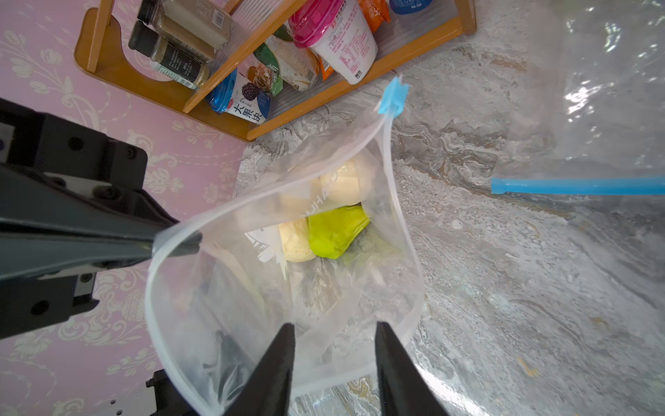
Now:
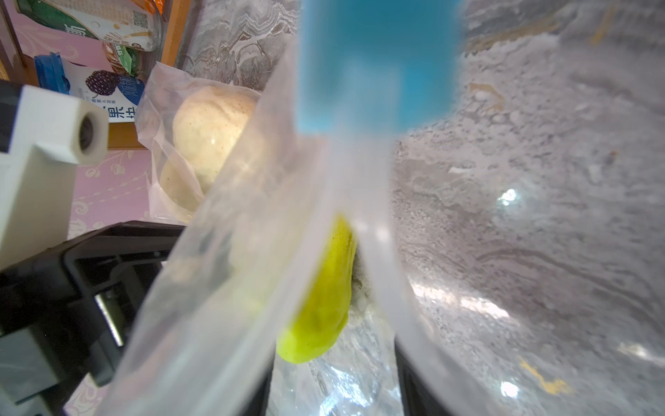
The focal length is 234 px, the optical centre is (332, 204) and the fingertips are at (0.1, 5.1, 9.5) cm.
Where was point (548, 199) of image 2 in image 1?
[549, 283]
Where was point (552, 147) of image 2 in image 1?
[555, 262]
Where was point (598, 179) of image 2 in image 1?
[571, 281]
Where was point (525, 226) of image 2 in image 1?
[536, 291]
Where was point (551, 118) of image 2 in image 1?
[558, 250]
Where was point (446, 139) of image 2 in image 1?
[507, 239]
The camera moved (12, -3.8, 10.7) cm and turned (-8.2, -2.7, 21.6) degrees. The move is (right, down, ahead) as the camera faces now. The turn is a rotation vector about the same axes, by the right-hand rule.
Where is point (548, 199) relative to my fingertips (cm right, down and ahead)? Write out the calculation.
In image 1: (549, 283)
Lens distortion: small, but non-square pixels can throw off triangulation
Estimated depth ≈ 8.7 cm
Right of the camera = (x - centre x) × depth / focal length = (548 - 332) × 8.7 / 234 = 8.0 cm
Down from the camera = (y - centre y) × depth / focal length = (199 - 204) × 8.7 / 234 = -0.2 cm
From the fingertips = (right, down, depth) - fingertips = (8.0, -0.2, 8.7) - (0.1, 5.1, 9.5) = (7.9, -5.3, -0.8) cm
Between the fingers? no
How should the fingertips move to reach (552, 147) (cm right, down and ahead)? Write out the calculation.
In image 1: (555, 262)
Lens distortion: small, but non-square pixels can throw off triangulation
Estimated depth ≈ 8.4 cm
Right of the camera = (x - centre x) × depth / focal length = (552 - 332) × 8.4 / 234 = 7.9 cm
Down from the camera = (y - centre y) × depth / focal length = (147 - 204) × 8.4 / 234 = -2.0 cm
From the fingertips = (right, down, depth) - fingertips = (7.9, -2.0, 8.4) - (0.1, 5.1, 9.5) = (7.8, -7.1, -1.1) cm
Between the fingers? no
